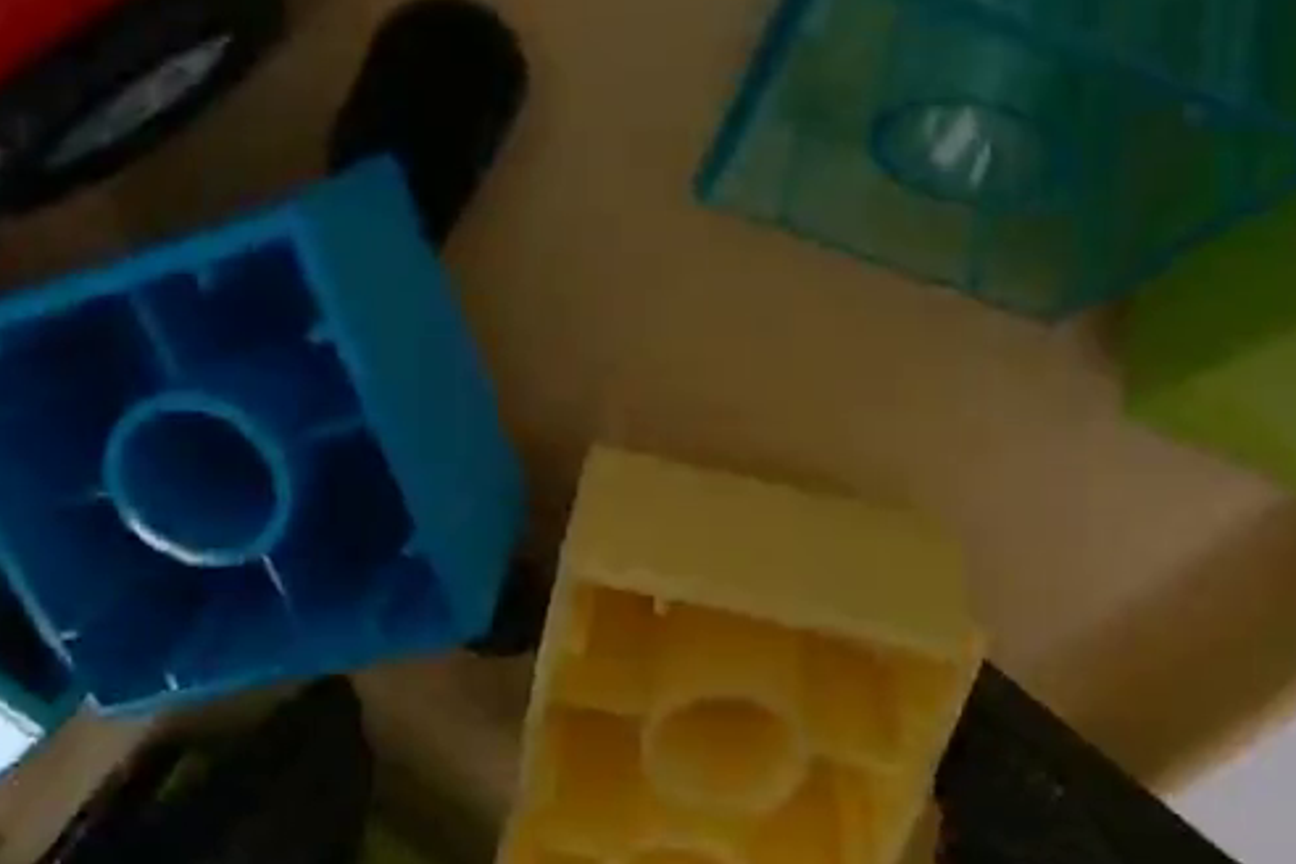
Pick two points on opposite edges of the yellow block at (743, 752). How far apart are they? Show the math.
True size ≈ 3.1 cm
Edge pixels: (530, 705), (931, 794)
Apparent size = √((931 - 530)² + (794 - 705)²) = 411 px
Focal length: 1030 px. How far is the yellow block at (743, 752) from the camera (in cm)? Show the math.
Depth = focal length × true size / apparent size = 1030 × 3.1 / 411 = 7.8 cm
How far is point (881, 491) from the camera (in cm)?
9.6
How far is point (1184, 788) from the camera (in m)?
0.093
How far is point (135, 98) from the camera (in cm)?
6.8
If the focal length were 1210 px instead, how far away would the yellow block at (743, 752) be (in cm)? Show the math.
Depth = focal length × true size / apparent size = 1210 × 3.1 / 411 = 9.1 cm
